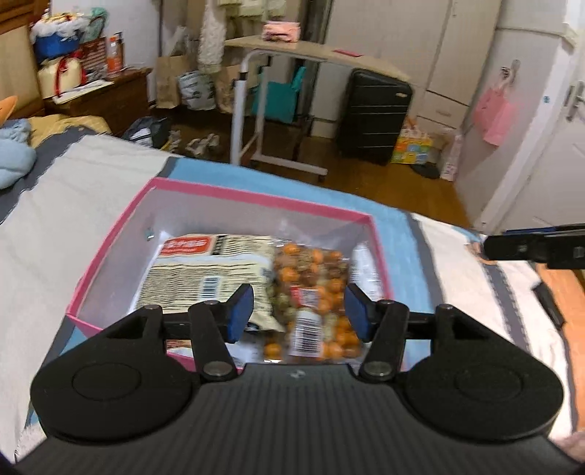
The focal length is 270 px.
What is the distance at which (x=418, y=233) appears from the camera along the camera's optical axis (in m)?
0.492

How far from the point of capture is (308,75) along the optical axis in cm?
147.9

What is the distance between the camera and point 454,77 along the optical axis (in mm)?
1321

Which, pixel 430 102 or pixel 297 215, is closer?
pixel 297 215

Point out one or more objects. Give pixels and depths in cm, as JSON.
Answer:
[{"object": "cream packet", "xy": [205, 270], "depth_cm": 27.9}, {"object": "bed", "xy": [62, 205], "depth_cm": 39.0}, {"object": "pink box", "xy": [110, 249], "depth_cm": 23.2}]

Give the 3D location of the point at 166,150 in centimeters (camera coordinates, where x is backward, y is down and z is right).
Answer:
(-102.1, -30.9, -53.6)

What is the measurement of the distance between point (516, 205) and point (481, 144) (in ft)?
1.410

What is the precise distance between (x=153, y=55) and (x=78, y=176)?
131.5cm

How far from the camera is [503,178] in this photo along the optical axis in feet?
3.521

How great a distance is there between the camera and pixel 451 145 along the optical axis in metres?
1.524

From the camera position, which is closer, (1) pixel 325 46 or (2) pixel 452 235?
(2) pixel 452 235

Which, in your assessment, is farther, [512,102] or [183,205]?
[512,102]

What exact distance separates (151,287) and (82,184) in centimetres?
37.0

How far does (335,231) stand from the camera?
0.355m

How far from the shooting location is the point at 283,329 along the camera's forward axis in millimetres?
239

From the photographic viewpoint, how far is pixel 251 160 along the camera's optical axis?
133.0 cm

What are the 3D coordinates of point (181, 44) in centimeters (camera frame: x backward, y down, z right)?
(-130.7, -111.6, -70.5)

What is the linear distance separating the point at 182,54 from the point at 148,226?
152.6 cm
